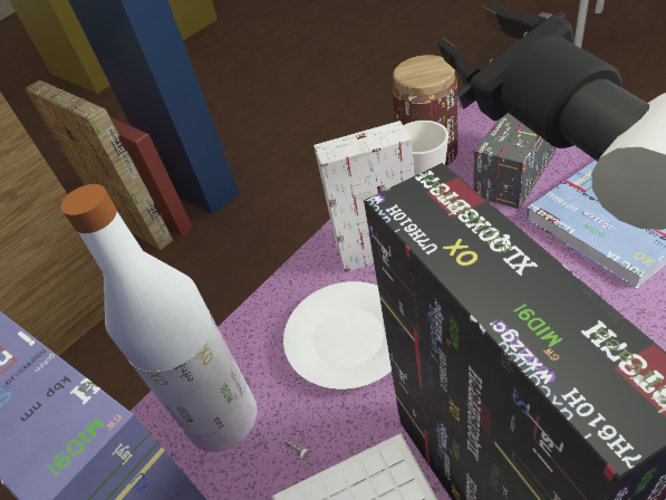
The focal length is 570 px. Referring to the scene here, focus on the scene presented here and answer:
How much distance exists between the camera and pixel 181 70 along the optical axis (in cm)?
156.5

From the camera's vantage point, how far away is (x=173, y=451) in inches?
22.55

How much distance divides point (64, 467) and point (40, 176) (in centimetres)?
124.1

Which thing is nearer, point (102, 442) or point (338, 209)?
point (102, 442)

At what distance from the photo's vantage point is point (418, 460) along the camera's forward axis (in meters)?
0.53

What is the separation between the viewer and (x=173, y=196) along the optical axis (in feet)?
5.66

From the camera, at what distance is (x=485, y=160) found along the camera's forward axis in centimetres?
70.1

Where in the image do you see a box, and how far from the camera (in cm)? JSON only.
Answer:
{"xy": [510, 162], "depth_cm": 68.2}

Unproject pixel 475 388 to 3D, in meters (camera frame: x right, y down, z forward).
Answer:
(0.079, 0.077, 0.316)

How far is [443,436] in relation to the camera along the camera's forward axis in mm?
427

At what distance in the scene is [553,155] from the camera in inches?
30.89

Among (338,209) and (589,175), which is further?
(589,175)

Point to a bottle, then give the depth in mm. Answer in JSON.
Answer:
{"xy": [164, 328], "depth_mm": 431}

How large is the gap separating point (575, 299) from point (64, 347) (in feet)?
5.13

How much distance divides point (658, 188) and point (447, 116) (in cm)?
42.0

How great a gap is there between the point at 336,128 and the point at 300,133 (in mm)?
133

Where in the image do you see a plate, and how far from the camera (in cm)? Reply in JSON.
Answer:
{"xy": [338, 336], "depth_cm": 63.1}

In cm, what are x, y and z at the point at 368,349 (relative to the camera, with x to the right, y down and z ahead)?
(3.8, 10.7, 61.3)

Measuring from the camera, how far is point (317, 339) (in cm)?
63.3

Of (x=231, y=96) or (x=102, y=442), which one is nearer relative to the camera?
(x=102, y=442)
